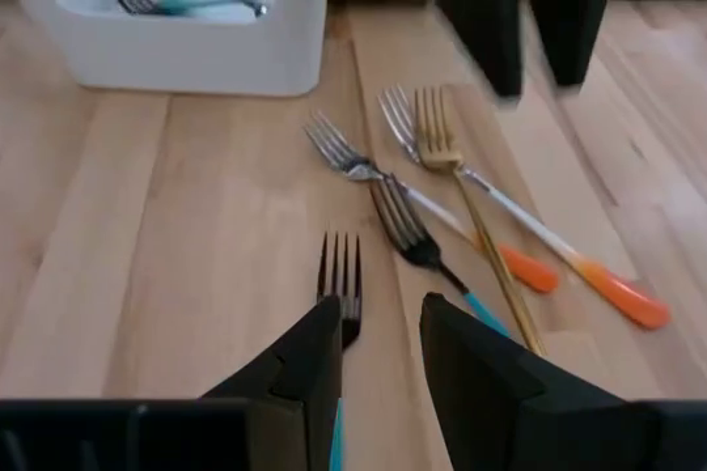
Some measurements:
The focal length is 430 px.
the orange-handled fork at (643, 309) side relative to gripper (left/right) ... Right.
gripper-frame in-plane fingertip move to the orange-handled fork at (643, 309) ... Right: 14 centimeters / down: 5 centimeters.
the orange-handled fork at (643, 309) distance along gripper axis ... 10 centimeters.
